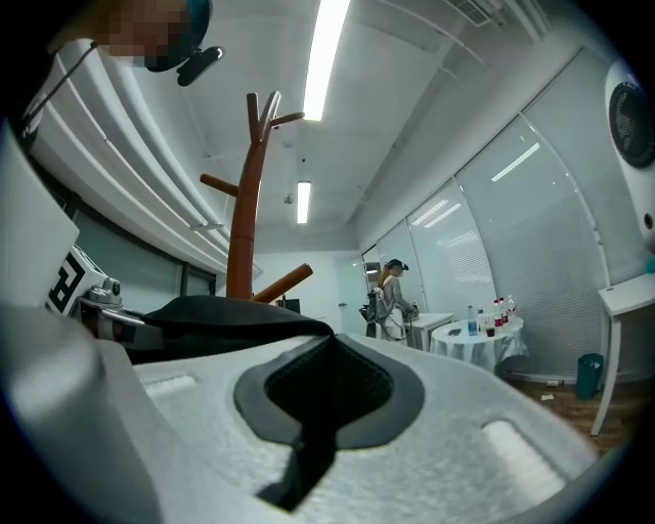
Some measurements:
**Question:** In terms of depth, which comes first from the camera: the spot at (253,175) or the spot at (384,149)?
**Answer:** spot at (253,175)

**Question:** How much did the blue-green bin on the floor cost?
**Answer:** Can't tell from the photo.

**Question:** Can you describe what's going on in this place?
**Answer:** This is a bright indoor room with white walls, long ceiling lights and frosted glass panels, seen through a wide, curved lens. A brown post with pegs rises in front, and a person in a cap stands by a white table further back. Near them, several bottles sit on a round table covered with a pale cloth.

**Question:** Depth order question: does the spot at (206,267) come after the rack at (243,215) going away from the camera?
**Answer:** Yes

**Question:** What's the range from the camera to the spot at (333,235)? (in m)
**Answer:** 4.73

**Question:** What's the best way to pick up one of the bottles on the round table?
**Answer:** Grip it gently around the middle, keeping it upright.

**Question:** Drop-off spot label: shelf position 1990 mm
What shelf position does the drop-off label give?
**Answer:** The label gives a shelf position of 1990 mm.

